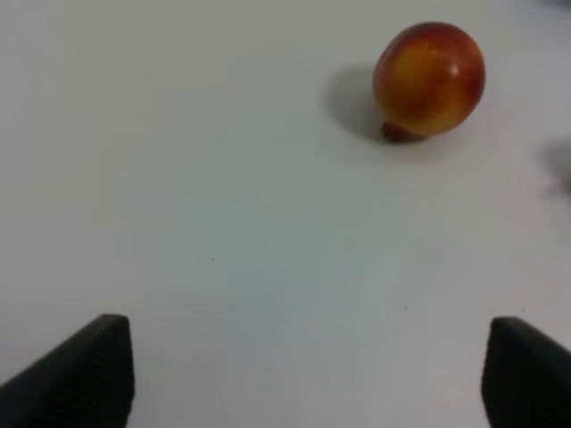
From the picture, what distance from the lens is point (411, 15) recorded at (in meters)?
0.49

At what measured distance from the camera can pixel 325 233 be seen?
0.38 meters

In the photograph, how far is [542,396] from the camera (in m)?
0.10

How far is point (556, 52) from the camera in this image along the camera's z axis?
469 millimetres

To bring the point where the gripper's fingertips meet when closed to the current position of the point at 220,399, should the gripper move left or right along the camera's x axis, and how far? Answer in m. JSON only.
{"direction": "left", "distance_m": 0.044}

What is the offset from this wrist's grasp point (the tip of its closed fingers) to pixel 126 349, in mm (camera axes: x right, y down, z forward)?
(-37, -3, -12)

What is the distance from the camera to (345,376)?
329 millimetres

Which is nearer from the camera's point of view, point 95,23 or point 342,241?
point 342,241

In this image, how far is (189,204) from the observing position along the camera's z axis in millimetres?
385

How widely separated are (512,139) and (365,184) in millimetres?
124

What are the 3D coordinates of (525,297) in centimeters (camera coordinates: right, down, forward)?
(15.4, 5.3, 35.8)

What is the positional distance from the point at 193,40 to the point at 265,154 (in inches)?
5.27

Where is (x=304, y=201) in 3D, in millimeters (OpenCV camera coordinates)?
(10, -12, 390)

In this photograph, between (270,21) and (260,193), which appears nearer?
(260,193)

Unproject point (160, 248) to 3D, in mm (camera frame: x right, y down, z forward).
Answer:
(-88, 21, 368)

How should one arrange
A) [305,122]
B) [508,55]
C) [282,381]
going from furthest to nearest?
[508,55] > [305,122] > [282,381]

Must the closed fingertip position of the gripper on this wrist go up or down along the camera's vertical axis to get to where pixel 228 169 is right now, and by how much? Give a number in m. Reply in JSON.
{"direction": "up", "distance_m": 0.065}

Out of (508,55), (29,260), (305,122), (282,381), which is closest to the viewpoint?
(282,381)

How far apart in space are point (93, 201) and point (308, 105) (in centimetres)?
17.9

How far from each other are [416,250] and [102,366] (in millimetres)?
298

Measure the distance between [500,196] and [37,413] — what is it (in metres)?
0.37

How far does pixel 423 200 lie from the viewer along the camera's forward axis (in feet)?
1.29

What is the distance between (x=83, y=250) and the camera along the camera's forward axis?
366mm

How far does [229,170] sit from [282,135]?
5.2cm

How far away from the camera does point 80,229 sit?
1.223ft

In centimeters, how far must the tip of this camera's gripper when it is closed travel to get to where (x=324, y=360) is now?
21.8

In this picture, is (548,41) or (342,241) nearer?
(342,241)
